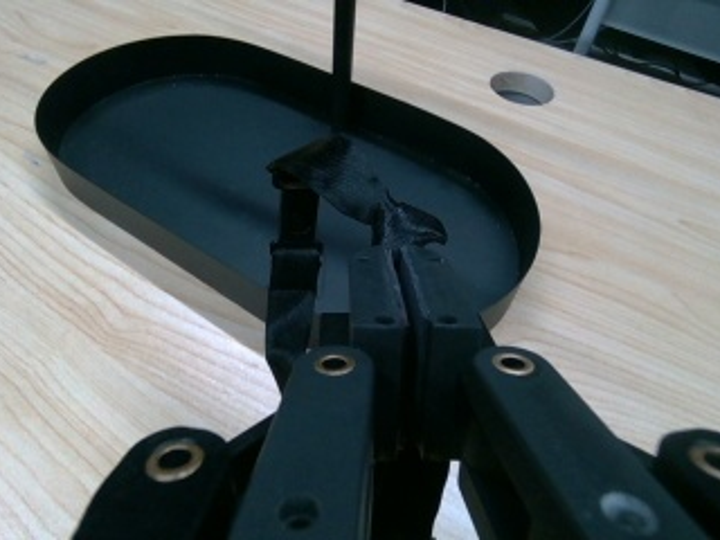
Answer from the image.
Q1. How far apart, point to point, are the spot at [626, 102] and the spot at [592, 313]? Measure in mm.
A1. 218 mm

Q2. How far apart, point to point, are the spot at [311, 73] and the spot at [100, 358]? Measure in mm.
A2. 211 mm

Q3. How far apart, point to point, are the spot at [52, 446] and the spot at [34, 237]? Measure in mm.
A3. 118 mm

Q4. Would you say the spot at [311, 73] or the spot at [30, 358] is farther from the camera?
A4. the spot at [311, 73]

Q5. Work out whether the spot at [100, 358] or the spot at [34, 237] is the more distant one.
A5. the spot at [34, 237]

